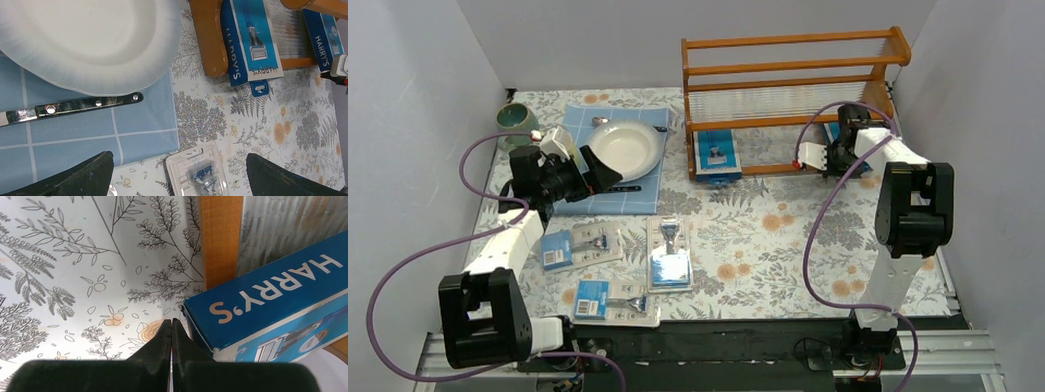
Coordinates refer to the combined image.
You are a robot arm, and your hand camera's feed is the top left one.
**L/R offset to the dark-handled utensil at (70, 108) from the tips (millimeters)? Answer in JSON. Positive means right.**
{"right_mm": -109}

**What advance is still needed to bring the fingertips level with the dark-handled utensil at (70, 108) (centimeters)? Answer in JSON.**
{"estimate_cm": 7.7}

